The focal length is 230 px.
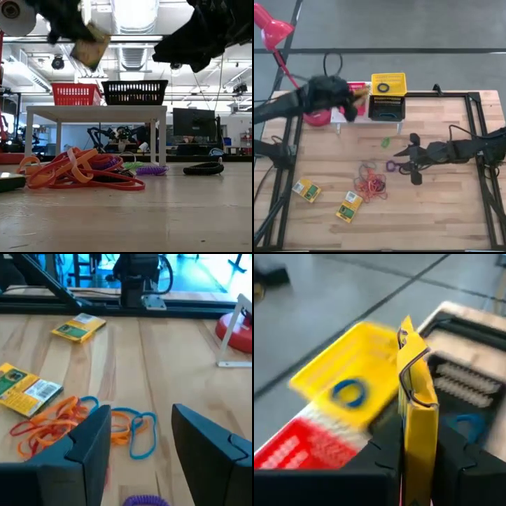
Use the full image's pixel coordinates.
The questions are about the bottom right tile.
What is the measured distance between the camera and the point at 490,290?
8.744 ft

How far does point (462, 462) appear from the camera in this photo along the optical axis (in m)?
0.060

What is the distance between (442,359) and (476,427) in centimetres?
10.2

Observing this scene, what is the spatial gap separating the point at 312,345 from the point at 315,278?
58.10 inches

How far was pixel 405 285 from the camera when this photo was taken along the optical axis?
2.830 meters

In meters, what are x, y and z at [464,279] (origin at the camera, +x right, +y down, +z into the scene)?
(1.094, -1.302, 2.881)

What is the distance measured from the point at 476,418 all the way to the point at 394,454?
26.1cm

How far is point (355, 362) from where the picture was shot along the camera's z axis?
1.195 ft

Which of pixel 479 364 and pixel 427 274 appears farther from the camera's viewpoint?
pixel 427 274

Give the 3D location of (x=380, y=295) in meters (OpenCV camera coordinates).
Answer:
(0.015, -0.987, 2.664)

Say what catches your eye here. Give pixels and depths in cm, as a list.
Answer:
- flat yellow box (415, 411): 7.0 cm

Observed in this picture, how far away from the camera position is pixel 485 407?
0.979 feet

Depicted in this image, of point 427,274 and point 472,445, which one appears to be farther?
point 427,274

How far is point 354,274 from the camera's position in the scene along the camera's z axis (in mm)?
3127

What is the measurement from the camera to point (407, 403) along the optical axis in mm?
75

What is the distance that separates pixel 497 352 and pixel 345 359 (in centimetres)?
45.1

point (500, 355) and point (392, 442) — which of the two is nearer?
point (392, 442)

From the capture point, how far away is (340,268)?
3.272 meters
